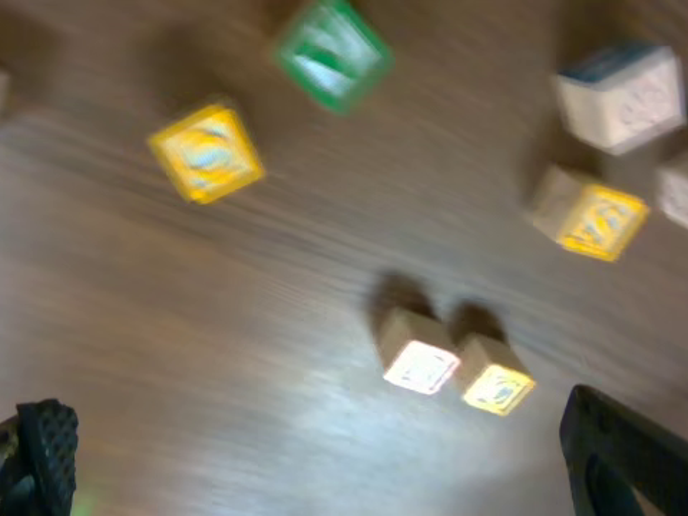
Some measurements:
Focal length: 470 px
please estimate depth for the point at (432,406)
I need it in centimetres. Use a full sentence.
The camera sees the point at (432,406) at a depth of 31.5 centimetres.
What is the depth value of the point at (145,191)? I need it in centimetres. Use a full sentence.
The estimated depth of the point at (145,191) from the camera is 21.0 centimetres.
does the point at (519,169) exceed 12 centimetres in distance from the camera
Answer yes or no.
yes
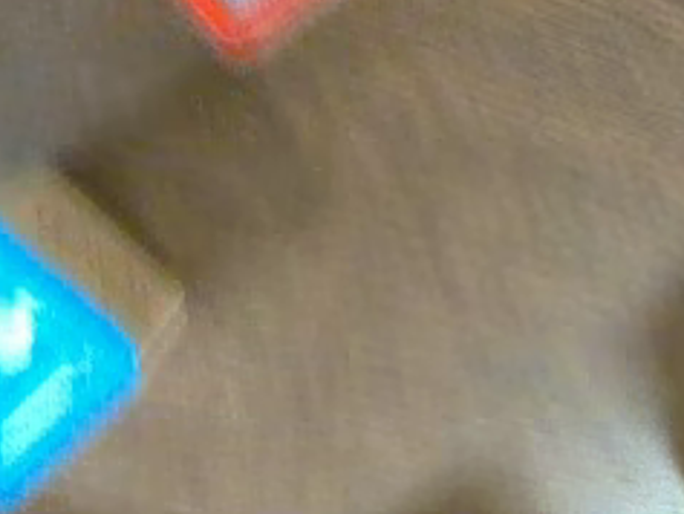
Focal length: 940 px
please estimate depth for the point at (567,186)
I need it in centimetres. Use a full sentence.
The camera sees the point at (567,186) at a depth of 15.4 centimetres.
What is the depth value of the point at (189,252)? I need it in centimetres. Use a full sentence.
The estimated depth of the point at (189,252) from the camera is 16.0 centimetres.
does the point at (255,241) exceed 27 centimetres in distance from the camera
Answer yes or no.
no
